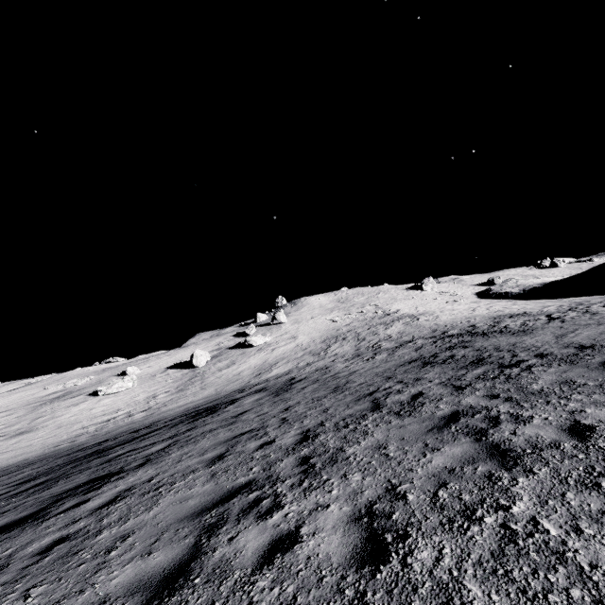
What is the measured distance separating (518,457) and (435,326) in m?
25.3

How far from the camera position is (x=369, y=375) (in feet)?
44.5

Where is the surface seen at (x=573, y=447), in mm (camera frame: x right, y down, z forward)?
(3291, 1763, 3676)

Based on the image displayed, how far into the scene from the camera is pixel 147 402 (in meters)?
28.5

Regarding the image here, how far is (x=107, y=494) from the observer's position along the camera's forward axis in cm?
661

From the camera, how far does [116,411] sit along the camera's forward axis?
1087 inches

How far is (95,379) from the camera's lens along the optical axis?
41219 mm

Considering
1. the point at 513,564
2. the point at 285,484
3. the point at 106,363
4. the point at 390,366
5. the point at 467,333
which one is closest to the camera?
the point at 513,564

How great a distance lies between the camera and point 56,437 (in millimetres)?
23547

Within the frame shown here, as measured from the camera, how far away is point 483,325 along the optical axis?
2100cm

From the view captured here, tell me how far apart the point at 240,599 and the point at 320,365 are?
21.4 meters

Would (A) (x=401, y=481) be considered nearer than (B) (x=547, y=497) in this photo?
No

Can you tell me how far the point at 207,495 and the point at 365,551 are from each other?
328cm

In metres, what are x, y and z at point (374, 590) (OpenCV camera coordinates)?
(0.57, 2.28, 2.39)

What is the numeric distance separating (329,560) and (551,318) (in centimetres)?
1938

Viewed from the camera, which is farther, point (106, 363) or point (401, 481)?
point (106, 363)

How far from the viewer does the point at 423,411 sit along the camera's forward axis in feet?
21.6

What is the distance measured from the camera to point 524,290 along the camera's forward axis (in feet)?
163

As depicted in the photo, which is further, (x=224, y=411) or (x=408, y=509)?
(x=224, y=411)

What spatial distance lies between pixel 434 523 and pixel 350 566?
94cm

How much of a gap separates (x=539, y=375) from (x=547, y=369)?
61 centimetres

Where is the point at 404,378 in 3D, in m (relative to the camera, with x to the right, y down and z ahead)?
(3.62, 2.71, 10.77)

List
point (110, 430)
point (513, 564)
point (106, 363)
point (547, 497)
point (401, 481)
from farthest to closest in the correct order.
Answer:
1. point (106, 363)
2. point (110, 430)
3. point (401, 481)
4. point (547, 497)
5. point (513, 564)
